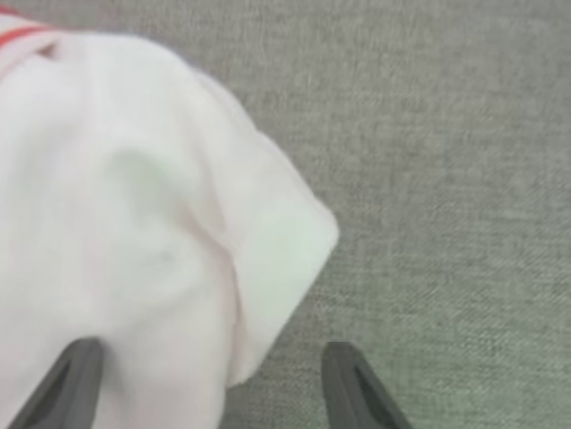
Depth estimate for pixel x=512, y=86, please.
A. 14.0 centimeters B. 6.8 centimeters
A.

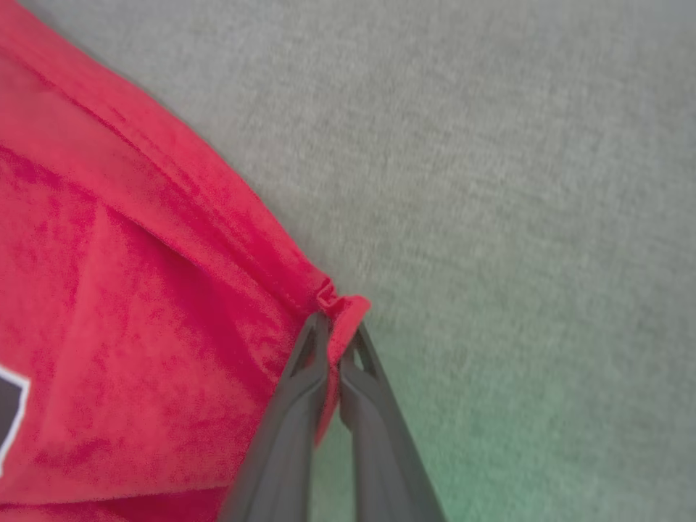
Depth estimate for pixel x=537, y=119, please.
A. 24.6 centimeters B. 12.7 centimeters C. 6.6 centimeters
B.

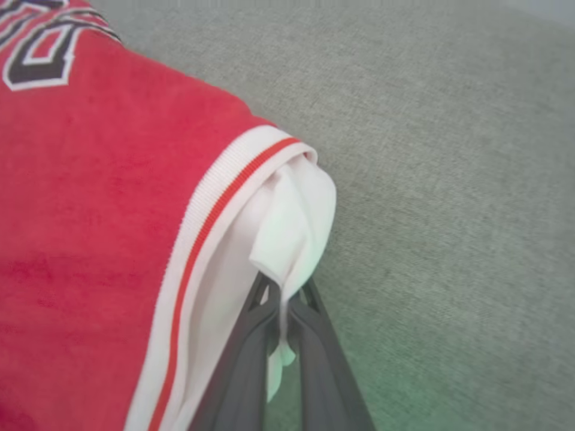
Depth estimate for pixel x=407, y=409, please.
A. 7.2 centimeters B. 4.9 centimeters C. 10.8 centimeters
C.

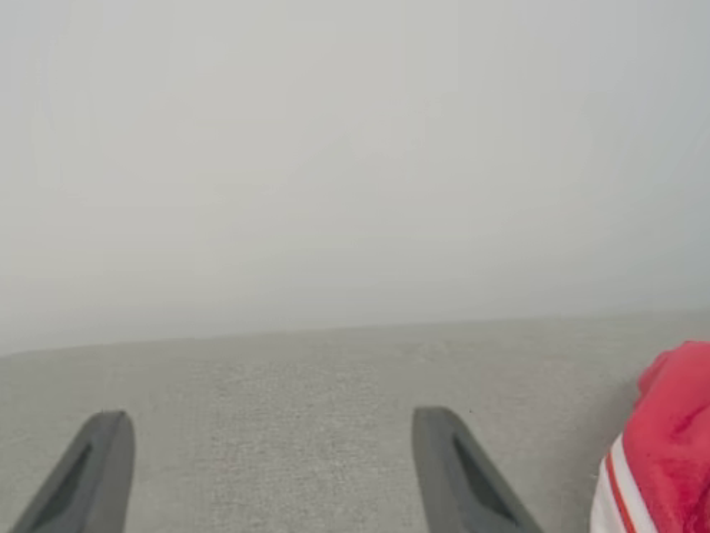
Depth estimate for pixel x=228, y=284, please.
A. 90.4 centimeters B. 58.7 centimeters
B.

